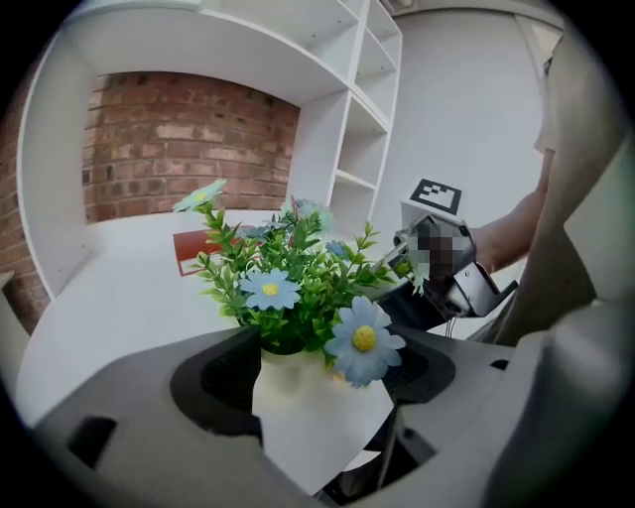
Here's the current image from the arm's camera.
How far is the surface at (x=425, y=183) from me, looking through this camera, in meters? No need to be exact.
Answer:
0.15 m.
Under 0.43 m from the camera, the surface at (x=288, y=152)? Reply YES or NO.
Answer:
NO.
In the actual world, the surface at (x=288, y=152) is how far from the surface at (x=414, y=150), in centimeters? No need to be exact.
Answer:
70 cm.
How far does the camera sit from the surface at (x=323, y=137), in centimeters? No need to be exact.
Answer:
40 cm.
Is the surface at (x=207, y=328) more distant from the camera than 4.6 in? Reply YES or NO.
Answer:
YES.
